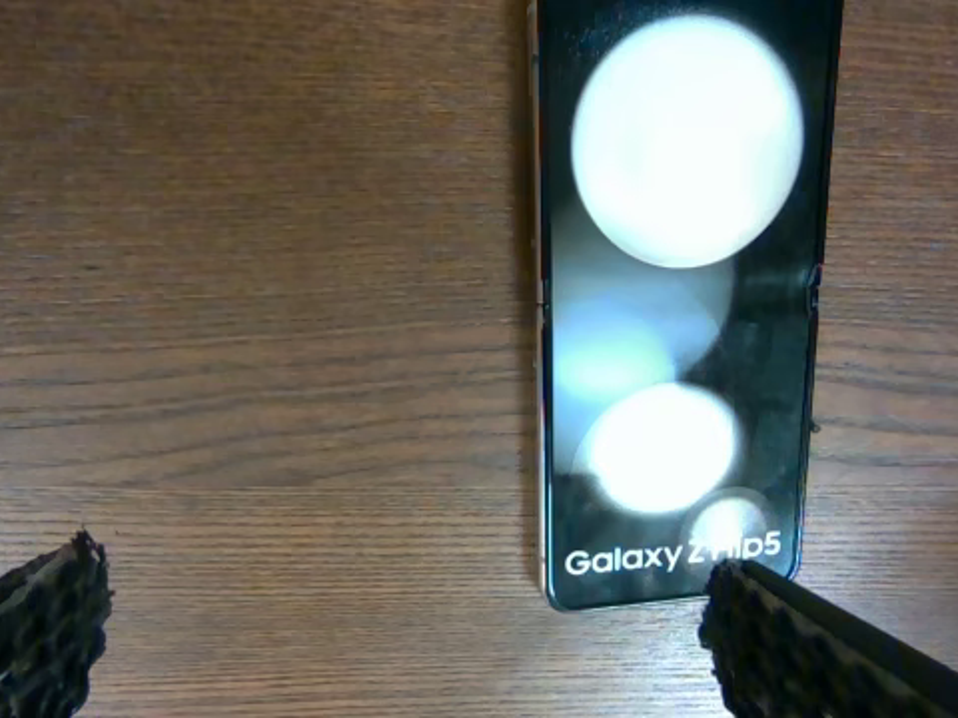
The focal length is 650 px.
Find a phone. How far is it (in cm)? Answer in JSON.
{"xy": [683, 88], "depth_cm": 14.8}
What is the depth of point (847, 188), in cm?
16.4
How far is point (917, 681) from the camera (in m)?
0.062
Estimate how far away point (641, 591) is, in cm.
17.1
